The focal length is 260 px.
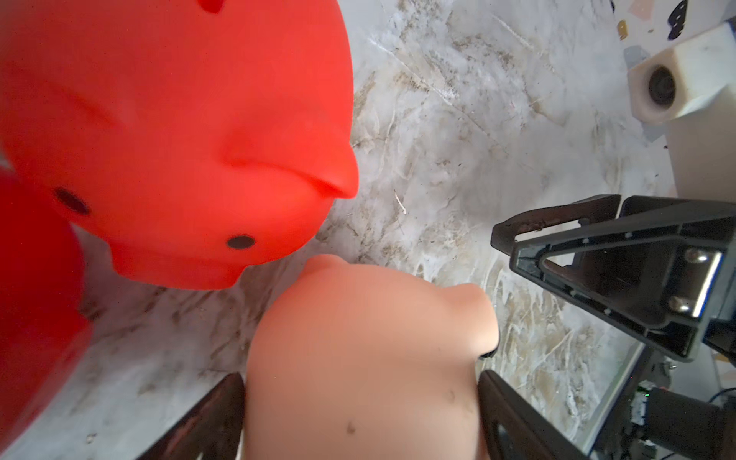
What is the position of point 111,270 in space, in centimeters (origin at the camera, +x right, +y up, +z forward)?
(-12.0, -1.4, 12.3)

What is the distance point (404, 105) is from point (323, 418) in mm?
203

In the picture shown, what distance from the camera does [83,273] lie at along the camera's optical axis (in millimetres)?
116

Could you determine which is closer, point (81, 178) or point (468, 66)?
point (81, 178)

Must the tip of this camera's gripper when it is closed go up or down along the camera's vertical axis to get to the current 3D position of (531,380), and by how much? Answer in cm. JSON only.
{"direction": "down", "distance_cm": 8.0}

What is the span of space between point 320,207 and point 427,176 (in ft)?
0.487

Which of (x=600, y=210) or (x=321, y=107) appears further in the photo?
(x=600, y=210)

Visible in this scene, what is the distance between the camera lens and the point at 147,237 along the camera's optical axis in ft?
0.233

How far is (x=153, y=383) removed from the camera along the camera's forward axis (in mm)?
127

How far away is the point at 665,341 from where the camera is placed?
4.73 inches

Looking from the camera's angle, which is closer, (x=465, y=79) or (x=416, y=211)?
(x=416, y=211)

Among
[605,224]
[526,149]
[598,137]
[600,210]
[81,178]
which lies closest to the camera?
[81,178]

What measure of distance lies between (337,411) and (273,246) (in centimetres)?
5.1

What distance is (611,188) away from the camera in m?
0.354

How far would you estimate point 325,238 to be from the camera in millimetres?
170

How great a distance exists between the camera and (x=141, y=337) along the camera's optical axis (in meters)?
0.126

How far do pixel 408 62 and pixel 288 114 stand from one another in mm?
185

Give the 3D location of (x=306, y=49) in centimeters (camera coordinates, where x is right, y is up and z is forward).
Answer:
(-1.6, 5.0, 7.3)

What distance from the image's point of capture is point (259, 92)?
0.065 metres

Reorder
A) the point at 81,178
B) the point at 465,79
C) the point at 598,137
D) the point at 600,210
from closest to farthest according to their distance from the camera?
the point at 81,178 → the point at 600,210 → the point at 465,79 → the point at 598,137

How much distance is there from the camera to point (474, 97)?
0.798ft

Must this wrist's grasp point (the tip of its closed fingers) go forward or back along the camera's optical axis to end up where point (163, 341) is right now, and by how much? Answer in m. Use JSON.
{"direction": "forward", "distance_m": 0.034}

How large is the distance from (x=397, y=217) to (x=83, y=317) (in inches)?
6.99

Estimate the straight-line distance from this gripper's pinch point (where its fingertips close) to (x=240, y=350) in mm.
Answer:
85

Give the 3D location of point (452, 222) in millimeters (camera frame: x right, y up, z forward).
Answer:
(76, 13, 221)

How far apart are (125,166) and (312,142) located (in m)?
0.044

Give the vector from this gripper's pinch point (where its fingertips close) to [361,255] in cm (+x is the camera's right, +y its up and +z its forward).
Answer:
(-0.2, 3.9, 8.6)
